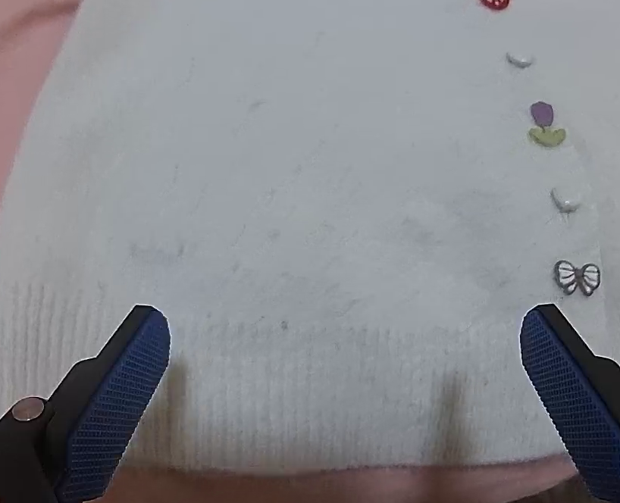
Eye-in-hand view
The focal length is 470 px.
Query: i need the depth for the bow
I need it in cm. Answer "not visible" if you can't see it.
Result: About 17.7 centimeters
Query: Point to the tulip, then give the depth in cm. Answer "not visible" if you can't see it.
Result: (543, 125), 20.6 centimeters
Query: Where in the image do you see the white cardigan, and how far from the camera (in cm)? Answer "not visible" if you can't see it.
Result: (314, 137), 19.3 centimeters
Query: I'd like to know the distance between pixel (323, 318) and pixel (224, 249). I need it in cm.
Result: About 4.4 centimeters
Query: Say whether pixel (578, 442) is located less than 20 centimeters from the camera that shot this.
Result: Yes
